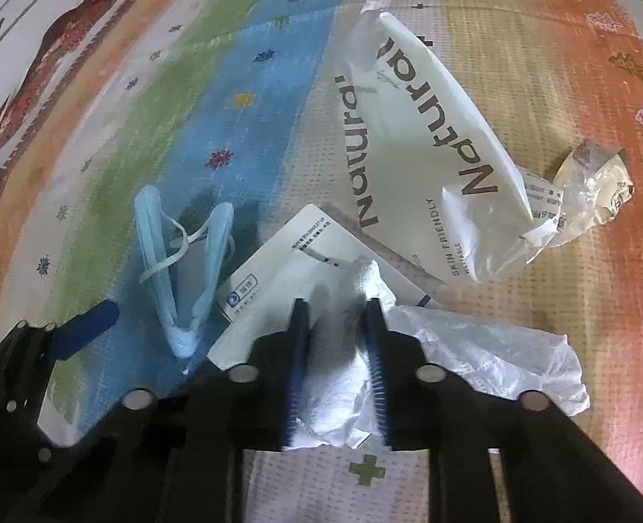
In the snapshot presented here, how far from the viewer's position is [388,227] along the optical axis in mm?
168

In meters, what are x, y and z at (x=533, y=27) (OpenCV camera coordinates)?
(0.182, -0.196, 0.206)

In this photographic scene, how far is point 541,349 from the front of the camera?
0.111 meters

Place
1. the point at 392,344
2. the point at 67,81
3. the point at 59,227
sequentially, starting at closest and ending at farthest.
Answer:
the point at 392,344 < the point at 59,227 < the point at 67,81

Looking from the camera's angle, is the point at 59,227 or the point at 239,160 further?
the point at 59,227

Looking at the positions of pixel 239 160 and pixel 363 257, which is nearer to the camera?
pixel 363 257

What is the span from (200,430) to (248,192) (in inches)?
7.06

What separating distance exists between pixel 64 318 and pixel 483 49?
41.0 cm

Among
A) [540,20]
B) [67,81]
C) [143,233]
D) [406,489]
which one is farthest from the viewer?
[67,81]

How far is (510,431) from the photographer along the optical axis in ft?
0.209

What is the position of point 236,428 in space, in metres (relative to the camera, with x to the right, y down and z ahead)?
(-0.018, 0.036, 0.066)

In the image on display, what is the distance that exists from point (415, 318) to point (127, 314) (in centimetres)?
19.5

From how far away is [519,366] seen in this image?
110mm

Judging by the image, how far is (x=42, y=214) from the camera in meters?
0.300

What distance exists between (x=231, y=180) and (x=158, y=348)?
0.124 meters

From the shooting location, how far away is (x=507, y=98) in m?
0.193

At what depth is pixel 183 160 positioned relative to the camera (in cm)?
25.5

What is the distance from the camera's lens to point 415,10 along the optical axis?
24.7 centimetres

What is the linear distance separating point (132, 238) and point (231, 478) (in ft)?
0.772

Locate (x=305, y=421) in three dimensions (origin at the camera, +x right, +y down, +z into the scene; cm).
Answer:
(-0.6, 5.6, 11.2)

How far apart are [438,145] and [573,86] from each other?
158 millimetres

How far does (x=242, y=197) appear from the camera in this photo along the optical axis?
8.77 inches
